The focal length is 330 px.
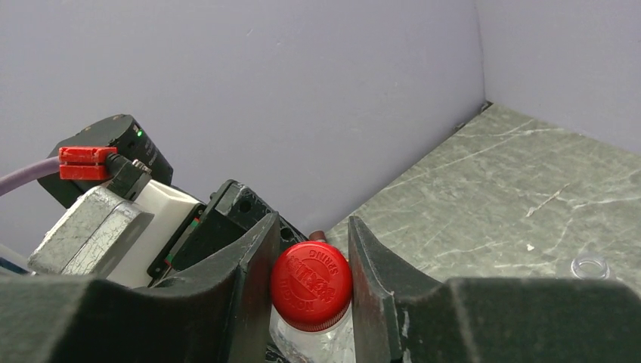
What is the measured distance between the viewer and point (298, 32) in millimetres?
579

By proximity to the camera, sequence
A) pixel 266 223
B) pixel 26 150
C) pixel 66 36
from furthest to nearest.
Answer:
1. pixel 26 150
2. pixel 66 36
3. pixel 266 223

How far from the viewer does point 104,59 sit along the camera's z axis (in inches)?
18.89

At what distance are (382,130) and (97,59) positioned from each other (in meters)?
0.55

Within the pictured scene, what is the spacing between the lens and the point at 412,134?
80.3 cm

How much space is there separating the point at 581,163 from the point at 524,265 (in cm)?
24.7

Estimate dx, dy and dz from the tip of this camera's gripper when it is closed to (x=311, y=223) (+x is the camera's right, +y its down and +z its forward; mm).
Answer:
(-31, 86, 641)

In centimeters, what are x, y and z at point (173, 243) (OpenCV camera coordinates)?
(-8.9, 3.7, 19.0)

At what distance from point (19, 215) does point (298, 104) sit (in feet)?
1.67

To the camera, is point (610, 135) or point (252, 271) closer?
point (252, 271)

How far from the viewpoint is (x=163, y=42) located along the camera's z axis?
501 mm

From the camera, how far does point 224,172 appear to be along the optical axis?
0.64 m

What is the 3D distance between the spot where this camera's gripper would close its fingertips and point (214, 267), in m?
0.07

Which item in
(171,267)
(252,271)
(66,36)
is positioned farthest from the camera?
(66,36)

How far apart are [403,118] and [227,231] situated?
2.106 ft

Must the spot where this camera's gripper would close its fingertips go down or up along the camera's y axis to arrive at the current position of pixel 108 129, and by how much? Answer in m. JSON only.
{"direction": "up", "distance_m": 0.053}

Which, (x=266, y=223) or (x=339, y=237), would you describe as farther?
(x=339, y=237)

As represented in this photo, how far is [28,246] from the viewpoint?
562 mm

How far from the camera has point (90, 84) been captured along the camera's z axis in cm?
48.5

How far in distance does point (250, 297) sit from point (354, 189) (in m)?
0.71

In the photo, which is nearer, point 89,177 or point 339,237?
point 89,177

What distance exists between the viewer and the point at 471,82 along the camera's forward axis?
0.81 meters

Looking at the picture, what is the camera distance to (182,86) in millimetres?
539

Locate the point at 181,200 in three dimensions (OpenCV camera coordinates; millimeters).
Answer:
(-83, 12, 188)

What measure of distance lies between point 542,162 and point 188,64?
694 mm

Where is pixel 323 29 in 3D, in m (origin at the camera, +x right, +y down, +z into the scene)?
(-0.006, -0.274, 0.595)

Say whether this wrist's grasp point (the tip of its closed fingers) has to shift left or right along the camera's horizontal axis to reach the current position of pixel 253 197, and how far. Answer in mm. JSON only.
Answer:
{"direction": "left", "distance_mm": 38}
